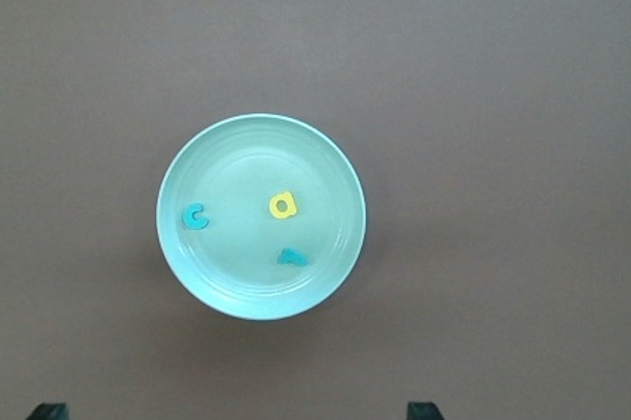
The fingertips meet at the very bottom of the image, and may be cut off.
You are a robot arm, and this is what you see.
(1) I want to know how far the green plate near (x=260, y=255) is from the camera. A rough figure will do.
Solution: ~56 centimeters
